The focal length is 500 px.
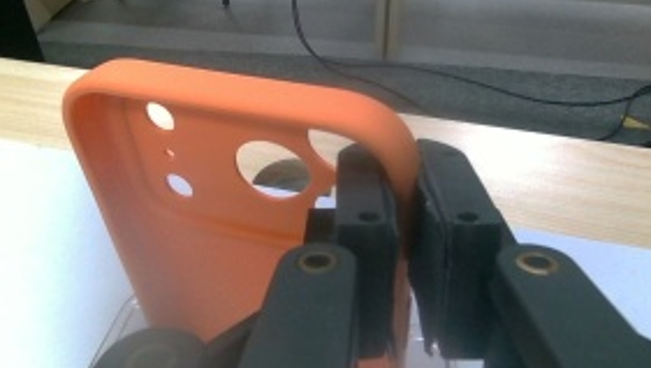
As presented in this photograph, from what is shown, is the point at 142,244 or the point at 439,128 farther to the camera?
the point at 439,128

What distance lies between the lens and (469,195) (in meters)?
0.083

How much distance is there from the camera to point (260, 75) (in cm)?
151.2

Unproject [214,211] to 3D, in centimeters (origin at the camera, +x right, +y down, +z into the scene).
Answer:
(-2.7, 0.7, 12.5)

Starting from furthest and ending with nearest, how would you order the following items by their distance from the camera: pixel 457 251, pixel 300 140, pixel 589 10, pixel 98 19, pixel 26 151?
pixel 98 19 > pixel 589 10 > pixel 26 151 > pixel 300 140 > pixel 457 251

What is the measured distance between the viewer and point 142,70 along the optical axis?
3.68 inches

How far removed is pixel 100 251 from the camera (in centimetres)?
26.0

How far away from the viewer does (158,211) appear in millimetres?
129

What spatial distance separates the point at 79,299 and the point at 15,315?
0.028m

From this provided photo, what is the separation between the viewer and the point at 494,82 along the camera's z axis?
145.7 centimetres

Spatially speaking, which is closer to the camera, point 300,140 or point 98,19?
point 300,140

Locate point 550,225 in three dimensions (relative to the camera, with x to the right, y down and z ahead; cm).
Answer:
(12.9, 2.4, 28.3)

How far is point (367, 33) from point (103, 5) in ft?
3.239

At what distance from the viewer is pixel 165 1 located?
1.812 metres

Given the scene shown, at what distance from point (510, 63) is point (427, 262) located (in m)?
1.578

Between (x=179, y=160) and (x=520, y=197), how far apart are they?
0.238 m

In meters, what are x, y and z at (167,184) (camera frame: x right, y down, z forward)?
(-0.037, 0.000, 0.121)

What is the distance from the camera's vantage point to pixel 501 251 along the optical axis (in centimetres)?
7.2

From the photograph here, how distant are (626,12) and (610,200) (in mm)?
1572

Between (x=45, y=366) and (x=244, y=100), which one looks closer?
(x=244, y=100)

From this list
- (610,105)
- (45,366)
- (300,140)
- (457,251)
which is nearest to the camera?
(457,251)

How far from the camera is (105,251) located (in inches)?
10.25

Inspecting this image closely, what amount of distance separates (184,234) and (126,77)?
5.3cm
